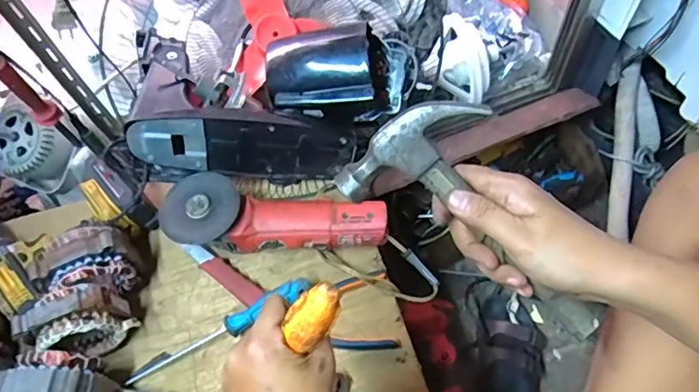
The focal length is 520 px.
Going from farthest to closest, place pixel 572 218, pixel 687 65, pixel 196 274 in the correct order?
pixel 687 65 → pixel 196 274 → pixel 572 218

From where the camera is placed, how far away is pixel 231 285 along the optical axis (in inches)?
26.87

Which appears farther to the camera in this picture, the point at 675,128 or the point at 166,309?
the point at 675,128

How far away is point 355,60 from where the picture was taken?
0.670 metres

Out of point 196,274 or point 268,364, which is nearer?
point 268,364

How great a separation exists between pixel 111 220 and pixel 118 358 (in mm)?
176

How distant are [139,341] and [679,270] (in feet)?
2.016

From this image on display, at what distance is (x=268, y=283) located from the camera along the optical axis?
696mm

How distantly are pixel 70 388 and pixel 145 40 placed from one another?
0.464 metres

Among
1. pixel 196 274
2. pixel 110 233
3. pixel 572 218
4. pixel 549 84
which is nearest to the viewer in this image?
pixel 572 218

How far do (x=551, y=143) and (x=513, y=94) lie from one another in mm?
167

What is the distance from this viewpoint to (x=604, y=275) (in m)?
0.305

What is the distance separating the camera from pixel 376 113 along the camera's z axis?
732mm

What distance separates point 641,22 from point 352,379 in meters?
0.747

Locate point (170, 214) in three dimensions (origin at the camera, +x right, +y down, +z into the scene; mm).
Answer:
(-224, 22, 659)

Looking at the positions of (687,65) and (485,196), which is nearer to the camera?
(485,196)

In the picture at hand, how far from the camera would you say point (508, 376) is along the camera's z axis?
86.5 cm

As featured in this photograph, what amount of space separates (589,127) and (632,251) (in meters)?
0.766

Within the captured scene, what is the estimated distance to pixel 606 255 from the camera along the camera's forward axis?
0.310 metres

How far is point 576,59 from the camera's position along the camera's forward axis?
90.3 cm

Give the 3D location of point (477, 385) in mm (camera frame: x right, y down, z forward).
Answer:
(216, 320, 876)

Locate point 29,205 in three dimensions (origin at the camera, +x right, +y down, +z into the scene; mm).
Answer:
(-598, 17, 991)

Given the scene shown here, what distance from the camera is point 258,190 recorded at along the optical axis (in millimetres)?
761
